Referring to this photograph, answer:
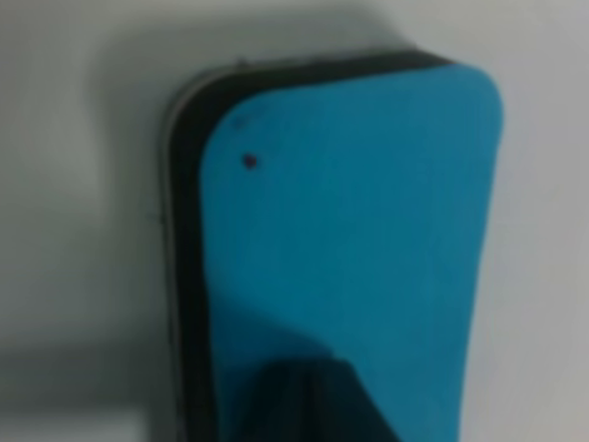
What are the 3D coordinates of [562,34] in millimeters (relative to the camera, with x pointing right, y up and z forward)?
(42, 30, 126)

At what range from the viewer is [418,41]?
11.7 centimetres

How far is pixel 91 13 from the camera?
0.321ft

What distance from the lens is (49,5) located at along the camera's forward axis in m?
0.096

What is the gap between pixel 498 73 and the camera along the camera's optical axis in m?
0.123

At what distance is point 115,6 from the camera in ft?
0.324

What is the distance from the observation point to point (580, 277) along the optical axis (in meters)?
0.145

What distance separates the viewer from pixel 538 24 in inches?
4.85

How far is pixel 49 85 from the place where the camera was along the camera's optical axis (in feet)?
0.322

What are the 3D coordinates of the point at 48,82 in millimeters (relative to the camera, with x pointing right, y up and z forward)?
(-32, 18, 98)

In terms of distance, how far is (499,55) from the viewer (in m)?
0.122

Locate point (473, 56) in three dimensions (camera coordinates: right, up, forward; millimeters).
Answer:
(27, 25, 120)
